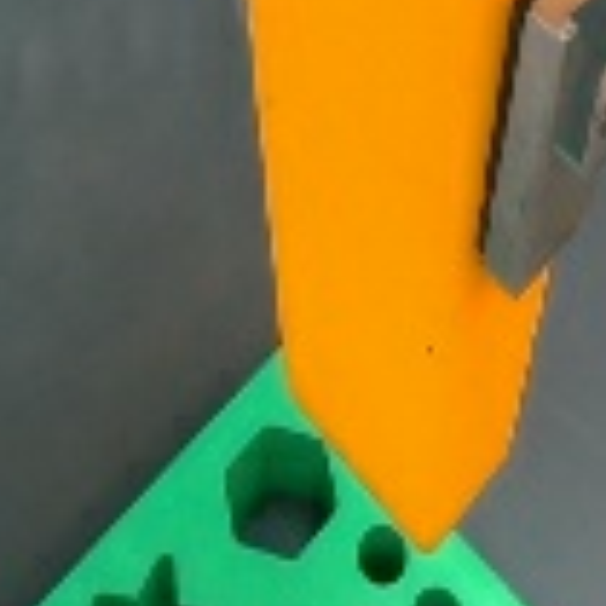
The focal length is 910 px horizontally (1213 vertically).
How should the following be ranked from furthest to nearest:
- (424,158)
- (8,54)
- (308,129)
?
1. (8,54)
2. (308,129)
3. (424,158)

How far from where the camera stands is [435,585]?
0.387 meters

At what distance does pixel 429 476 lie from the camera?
0.189 m

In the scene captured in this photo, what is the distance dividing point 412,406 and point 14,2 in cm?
31.8

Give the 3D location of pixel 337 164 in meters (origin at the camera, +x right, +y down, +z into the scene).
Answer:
(0.006, -0.018, 0.153)

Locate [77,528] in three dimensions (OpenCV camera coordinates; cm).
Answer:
(-10.9, 8.2, 44.6)

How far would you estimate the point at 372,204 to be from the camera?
15.1cm

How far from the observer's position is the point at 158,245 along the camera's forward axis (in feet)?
1.521

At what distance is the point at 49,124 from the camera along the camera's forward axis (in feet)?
1.426

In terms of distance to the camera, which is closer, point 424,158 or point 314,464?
point 424,158

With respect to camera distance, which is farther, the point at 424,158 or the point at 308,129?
the point at 308,129

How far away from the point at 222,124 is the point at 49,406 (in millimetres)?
140

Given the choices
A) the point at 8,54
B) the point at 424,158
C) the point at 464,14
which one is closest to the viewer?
the point at 464,14

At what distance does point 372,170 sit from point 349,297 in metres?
0.033

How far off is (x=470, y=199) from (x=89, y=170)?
33.7 centimetres

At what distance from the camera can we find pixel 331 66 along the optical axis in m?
0.139

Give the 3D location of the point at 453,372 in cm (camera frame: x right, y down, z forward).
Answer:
(2.8, 1.0, 16.6)

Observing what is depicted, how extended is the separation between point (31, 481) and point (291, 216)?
298 mm

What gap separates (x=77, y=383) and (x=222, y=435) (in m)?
0.075

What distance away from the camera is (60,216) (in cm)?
43.8

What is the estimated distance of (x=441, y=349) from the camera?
16.0 centimetres

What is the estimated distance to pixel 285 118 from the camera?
0.520ft

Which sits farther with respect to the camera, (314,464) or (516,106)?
(314,464)
